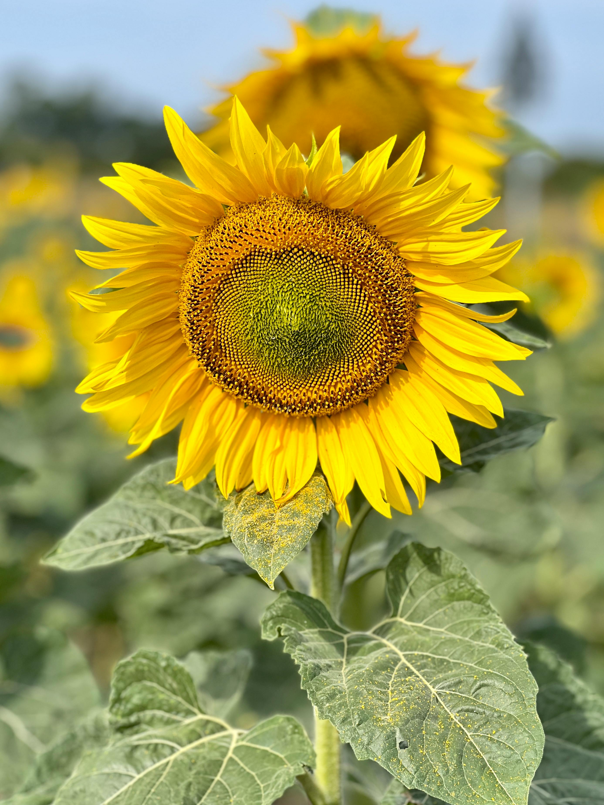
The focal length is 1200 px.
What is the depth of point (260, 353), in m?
0.61
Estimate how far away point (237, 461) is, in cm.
62.5
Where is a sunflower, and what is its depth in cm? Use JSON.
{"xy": [301, 315], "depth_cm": 59.7}
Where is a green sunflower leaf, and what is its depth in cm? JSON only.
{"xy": [143, 522], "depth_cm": 65.1}
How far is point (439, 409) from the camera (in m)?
0.60
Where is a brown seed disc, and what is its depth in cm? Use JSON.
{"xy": [296, 306], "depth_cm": 59.7}
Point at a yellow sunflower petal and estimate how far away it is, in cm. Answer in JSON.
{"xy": [465, 268], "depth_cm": 58.0}
